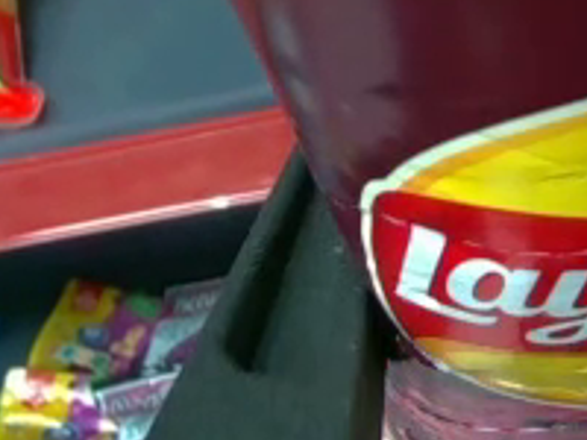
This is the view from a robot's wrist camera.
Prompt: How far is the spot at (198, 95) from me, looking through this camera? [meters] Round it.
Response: 0.41

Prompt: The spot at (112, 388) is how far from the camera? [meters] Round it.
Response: 0.81

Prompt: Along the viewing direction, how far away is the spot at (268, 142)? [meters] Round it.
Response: 0.40

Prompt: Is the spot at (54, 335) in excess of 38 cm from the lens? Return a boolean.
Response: true

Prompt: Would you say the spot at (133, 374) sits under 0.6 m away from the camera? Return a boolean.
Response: false

